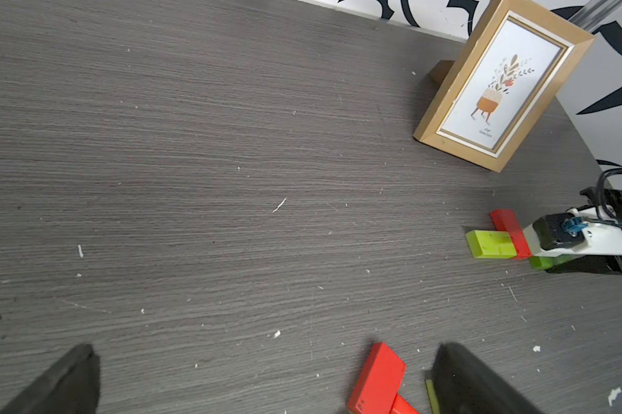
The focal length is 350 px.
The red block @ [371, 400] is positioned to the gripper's right.
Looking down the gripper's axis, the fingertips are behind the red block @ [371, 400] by 11.6 cm.
